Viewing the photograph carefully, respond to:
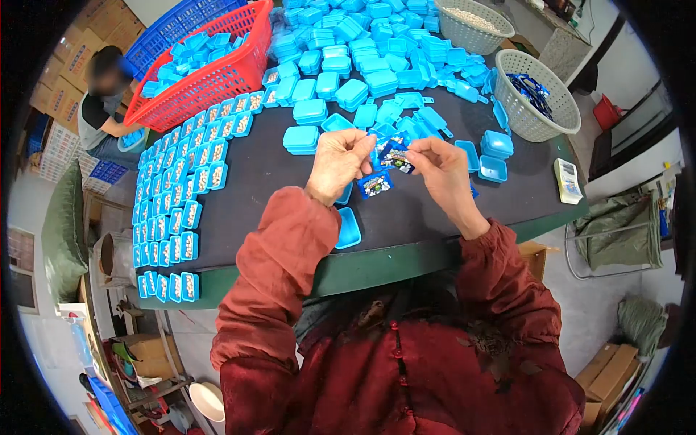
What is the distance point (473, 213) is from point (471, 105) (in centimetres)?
30.2

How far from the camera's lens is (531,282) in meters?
0.239

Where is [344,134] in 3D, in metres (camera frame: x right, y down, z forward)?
(-0.009, -0.112, 0.266)

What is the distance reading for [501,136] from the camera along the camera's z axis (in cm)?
31.7

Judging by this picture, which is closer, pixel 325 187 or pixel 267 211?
pixel 325 187

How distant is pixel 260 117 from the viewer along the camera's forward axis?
0.421m

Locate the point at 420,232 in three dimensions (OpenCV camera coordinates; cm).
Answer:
(10.8, 1.5, 34.0)

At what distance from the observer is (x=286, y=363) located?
225 millimetres

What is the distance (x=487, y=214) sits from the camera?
1.096 ft

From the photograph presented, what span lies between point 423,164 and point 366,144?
77mm

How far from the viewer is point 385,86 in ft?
1.208

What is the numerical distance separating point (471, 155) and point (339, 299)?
1.333 feet

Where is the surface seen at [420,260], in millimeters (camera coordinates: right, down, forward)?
(106, 58, 331)

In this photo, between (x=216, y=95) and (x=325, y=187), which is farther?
(x=216, y=95)

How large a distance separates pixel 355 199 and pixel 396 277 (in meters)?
0.139

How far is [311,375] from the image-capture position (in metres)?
0.216

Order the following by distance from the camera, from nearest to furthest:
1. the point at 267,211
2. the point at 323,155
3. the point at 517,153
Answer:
the point at 323,155 → the point at 267,211 → the point at 517,153

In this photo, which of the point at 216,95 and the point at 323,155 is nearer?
the point at 323,155

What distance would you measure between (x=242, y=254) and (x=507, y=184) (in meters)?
0.459

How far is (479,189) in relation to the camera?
343 mm

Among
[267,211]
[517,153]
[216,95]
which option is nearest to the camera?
[267,211]

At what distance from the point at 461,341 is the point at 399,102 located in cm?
41.6

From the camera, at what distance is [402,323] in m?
0.266
